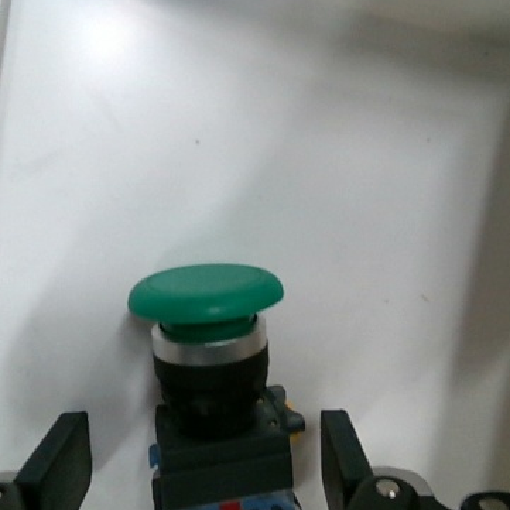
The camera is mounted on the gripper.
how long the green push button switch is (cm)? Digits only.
3.4

